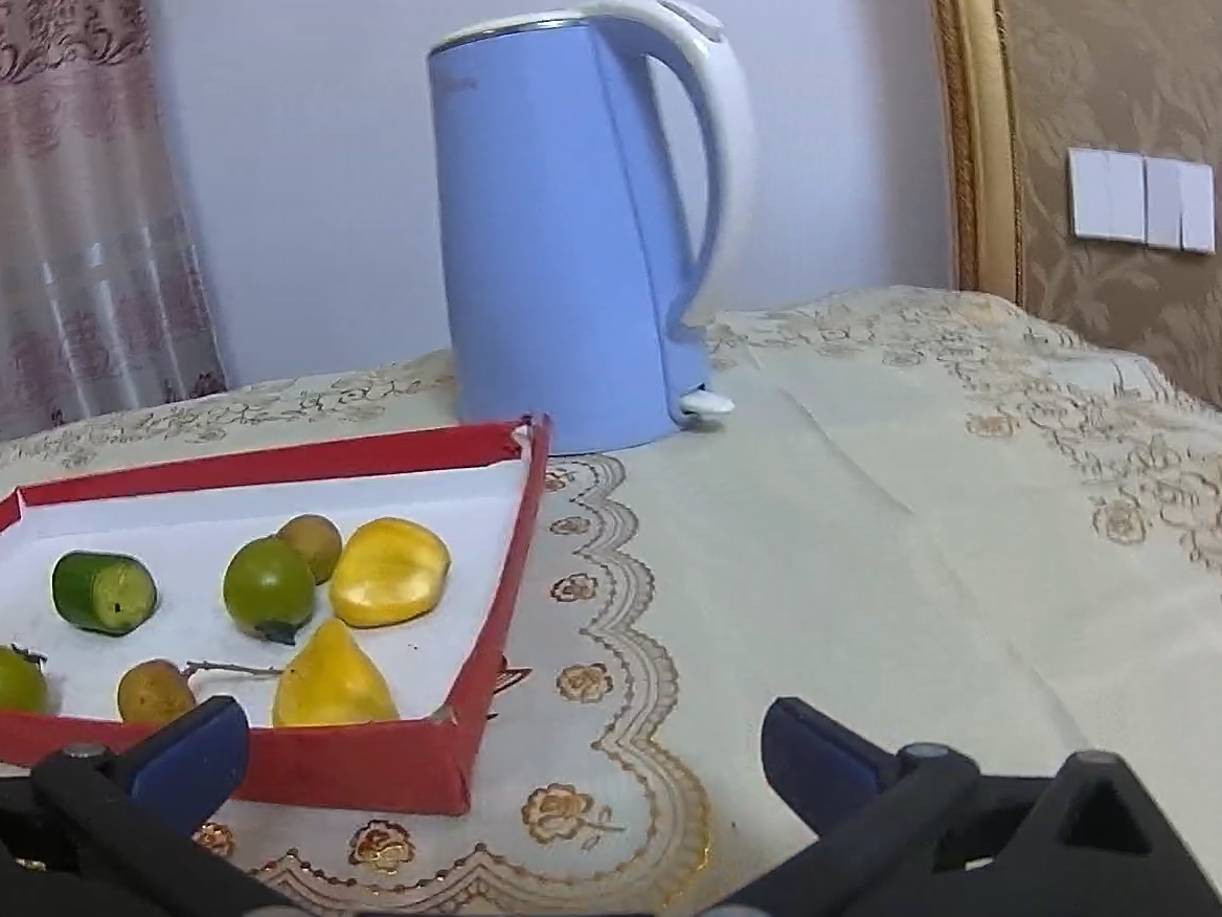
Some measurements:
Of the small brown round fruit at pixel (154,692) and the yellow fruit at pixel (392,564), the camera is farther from the yellow fruit.
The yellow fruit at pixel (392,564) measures 39 millimeters across.
